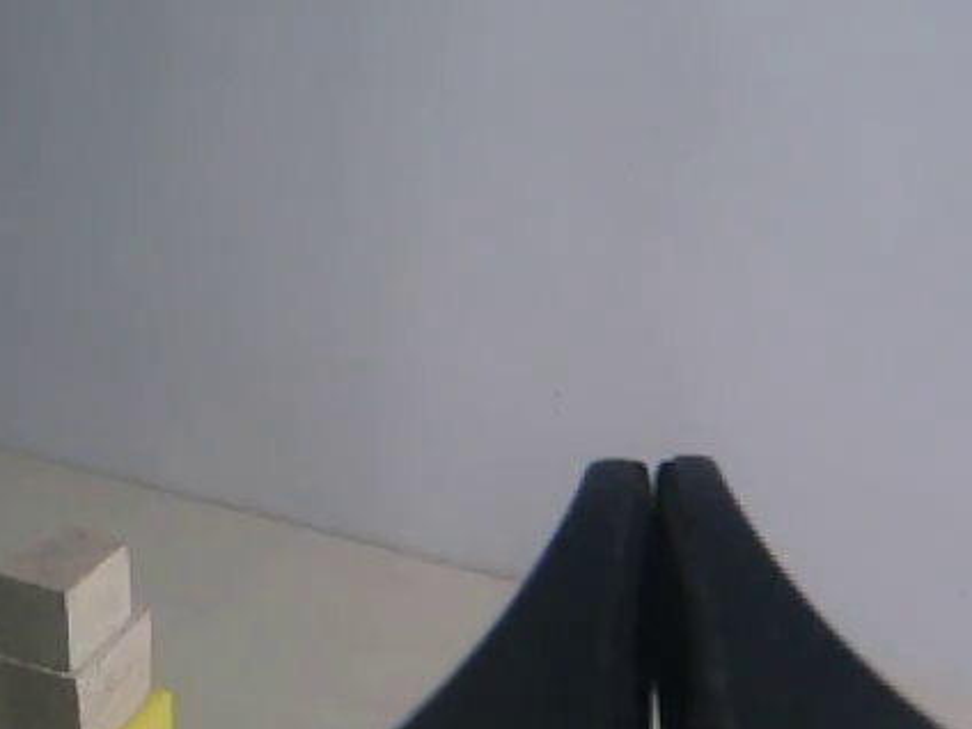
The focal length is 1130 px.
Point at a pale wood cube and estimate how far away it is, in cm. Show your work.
Location: (58, 599)
Endpoints: (55, 538), (64, 671)
Span in the image = sqrt((64 - 55)^2 + (671 - 538)^2) = 133 px
True span: about 5.4 cm
Depth = focal length * true span / span in the image = 1130 * 5.4 / 133 = 45.9 cm
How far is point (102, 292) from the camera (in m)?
0.866
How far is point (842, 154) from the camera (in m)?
0.676
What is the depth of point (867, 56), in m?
0.656
